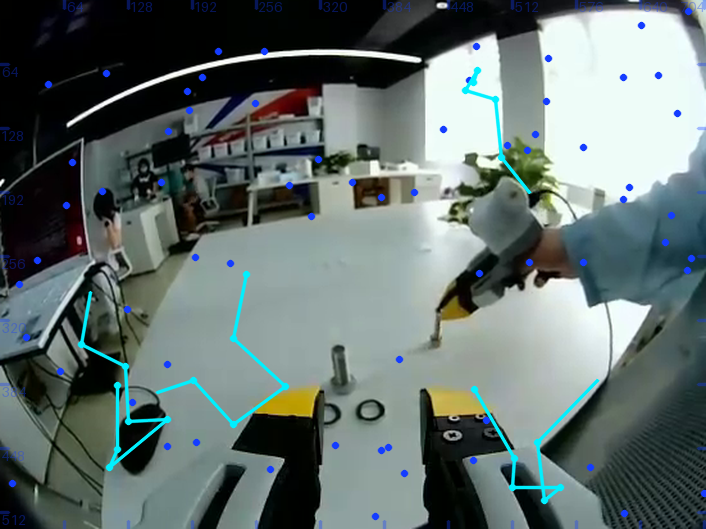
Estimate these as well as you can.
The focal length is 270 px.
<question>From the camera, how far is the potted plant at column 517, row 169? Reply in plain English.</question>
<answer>It's roughly 821 millimetres from the lens.</answer>
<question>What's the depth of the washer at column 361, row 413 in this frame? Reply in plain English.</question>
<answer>The camera is 286 millimetres from the washer at column 361, row 413.</answer>
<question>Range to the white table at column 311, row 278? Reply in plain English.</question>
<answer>Roughly 630 millimetres from the viewpoint.</answer>
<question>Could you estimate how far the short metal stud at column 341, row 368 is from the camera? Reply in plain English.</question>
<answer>I'd say 307 millimetres.</answer>
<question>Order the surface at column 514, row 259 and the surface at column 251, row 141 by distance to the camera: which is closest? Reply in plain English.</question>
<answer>The surface at column 514, row 259 is nearer the lens.</answer>
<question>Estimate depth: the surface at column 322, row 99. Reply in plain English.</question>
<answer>The camera is 4913 millimetres from the surface at column 322, row 99.</answer>
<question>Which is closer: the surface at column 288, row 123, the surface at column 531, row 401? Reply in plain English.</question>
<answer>Pretty sure it's the surface at column 531, row 401.</answer>
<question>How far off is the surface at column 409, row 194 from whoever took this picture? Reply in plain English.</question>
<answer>Looks like 3339 millimetres.</answer>
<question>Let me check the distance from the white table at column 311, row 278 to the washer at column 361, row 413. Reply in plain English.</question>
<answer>My estimate is 386 millimetres.</answer>
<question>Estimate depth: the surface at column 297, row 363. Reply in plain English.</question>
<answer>Its depth is about 373 millimetres.</answer>
